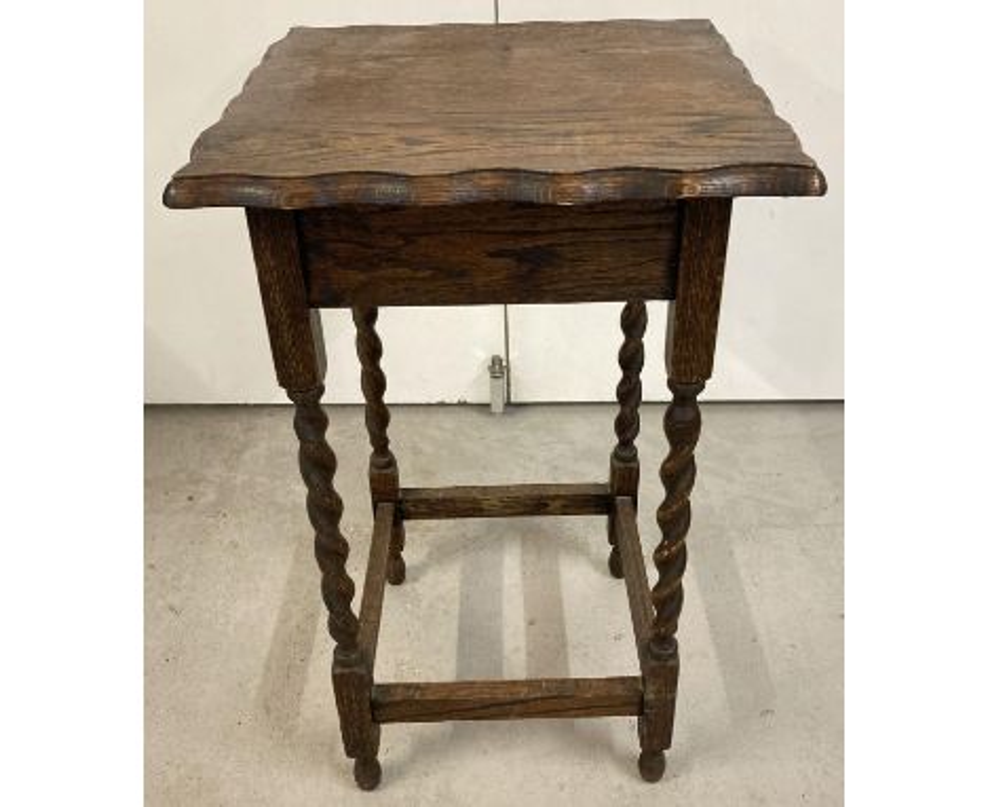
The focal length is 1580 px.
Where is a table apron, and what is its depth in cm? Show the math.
Location: (490, 252)
Edge pixels: (305, 256), (676, 248)
Size in pixels = sqrt((676 - 305)**2 + (256 - 248)**2) = 371 px
Actual size ~ 29.3 cm
Distance = focal length * actual size / size in pixels = 1580 * 29.3 / 371 = 124.8 cm
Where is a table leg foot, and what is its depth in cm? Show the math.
Location: (397, 554)
Edge pixels: (395, 584), (397, 520)
Size in pixels = sqrt((397 - 395)**2 + (584 - 520)**2) = 64 px
Actual size ~ 7.2 cm
Distance = focal length * actual size / size in pixels = 1580 * 7.2 / 64 = 177.8 cm
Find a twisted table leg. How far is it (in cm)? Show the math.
Location: (338, 588)
Edge pixels: (309, 389), (368, 786)
Size in pixels = sqrt((368 - 309)**2 + (786 - 389)**2) = 401 px
Actual size ~ 36.3 cm
Distance = focal length * actual size / size in pixels = 1580 * 36.3 / 401 = 143.0 cm
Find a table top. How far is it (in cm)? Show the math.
Location: (495, 121)
Edge pixels: (197, 140), (773, 115)
Size in pixels = sqrt((773 - 197)**2 + (140 - 115)**2) = 577 px
Actual size ~ 46.7 cm
Distance = focal length * actual size / size in pixels = 1580 * 46.7 / 577 = 127.9 cm
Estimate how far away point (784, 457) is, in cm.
203.4
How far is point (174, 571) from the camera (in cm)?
184.4
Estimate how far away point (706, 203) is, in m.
1.210
